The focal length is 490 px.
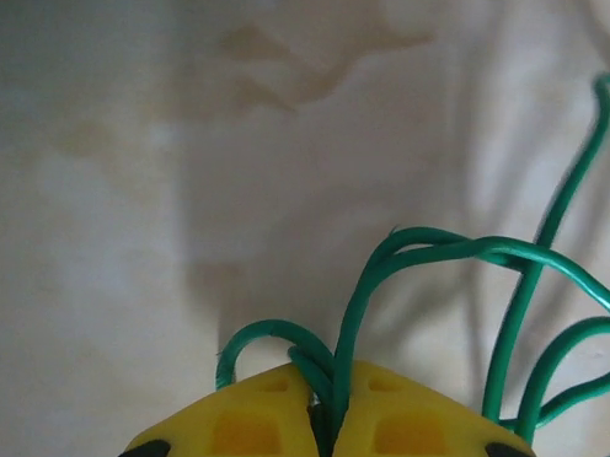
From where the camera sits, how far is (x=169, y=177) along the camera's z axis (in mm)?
96

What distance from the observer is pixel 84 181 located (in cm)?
9.4

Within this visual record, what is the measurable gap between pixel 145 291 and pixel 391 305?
5.0cm

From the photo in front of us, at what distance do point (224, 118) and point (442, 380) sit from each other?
72 mm

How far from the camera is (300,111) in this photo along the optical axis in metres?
0.10

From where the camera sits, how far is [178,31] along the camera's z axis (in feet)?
0.31

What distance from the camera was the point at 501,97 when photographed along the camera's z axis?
0.346 feet

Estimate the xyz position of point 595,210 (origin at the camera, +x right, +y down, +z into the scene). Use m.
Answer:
(0.068, -0.004, 0.109)

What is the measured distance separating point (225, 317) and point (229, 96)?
0.146ft

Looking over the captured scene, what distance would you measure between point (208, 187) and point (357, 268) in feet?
0.11

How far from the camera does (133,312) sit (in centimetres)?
9.6

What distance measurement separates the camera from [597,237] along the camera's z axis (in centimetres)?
10.9

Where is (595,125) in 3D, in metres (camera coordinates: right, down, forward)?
(0.068, -0.024, 0.109)

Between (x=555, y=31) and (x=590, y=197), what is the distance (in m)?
0.04

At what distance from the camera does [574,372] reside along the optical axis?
0.11 meters

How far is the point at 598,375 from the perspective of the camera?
0.363ft

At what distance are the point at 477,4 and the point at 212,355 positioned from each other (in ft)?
0.31

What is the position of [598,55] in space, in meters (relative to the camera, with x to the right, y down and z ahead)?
(0.068, -0.040, 0.108)
